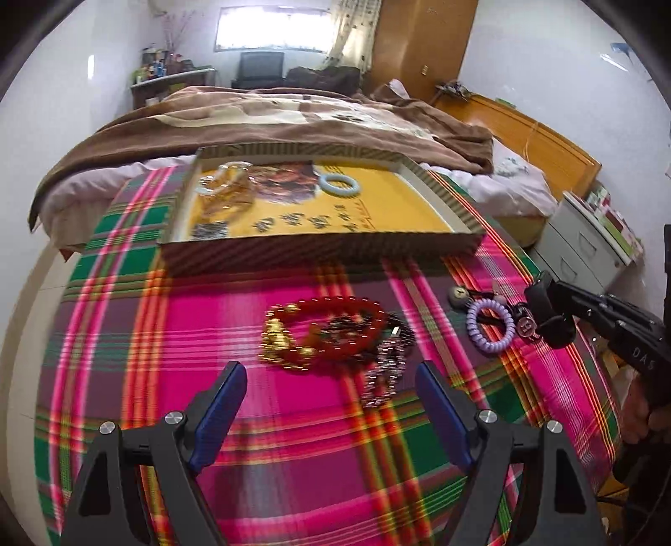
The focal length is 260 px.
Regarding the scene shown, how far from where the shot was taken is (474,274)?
0.824 feet

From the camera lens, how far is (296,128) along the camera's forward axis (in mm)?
632

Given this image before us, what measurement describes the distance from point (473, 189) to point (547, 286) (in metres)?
0.69

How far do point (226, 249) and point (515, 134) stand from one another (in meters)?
1.79

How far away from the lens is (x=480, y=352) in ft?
0.61

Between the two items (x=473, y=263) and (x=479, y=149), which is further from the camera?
(x=479, y=149)

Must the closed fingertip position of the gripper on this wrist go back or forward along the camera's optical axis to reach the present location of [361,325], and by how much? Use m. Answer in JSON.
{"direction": "forward", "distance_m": 0.042}

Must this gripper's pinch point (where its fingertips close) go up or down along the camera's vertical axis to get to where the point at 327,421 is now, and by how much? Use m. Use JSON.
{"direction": "down", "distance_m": 0.039}

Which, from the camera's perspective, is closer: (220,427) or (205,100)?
(220,427)

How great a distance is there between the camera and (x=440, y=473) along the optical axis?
11.9 cm

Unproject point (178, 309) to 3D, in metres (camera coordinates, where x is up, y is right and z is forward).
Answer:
(-0.011, -0.114, 0.165)

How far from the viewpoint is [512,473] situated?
117 mm

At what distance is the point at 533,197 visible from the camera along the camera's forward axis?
76.9cm

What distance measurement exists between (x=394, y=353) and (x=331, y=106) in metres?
1.33

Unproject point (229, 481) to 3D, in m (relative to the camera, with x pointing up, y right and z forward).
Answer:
(-0.099, -0.055, 0.102)

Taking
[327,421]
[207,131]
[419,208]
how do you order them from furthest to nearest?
[207,131] > [419,208] > [327,421]

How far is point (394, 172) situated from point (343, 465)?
1.375ft

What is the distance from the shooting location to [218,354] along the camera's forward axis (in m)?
0.15

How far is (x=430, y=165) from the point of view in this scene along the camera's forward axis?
692mm

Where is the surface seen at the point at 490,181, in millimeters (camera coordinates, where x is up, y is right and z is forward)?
(390, 546, 713)

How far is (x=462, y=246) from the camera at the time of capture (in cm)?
25.6

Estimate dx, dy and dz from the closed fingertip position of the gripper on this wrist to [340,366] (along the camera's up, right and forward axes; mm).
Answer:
(-11, 5, 31)

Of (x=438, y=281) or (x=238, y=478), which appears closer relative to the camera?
(x=238, y=478)

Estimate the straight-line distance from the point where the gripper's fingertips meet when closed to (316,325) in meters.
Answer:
0.04

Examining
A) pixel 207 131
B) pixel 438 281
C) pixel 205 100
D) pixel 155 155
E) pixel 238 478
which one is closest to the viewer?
pixel 238 478

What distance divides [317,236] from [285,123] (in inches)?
27.90

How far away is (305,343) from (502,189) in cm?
90.4
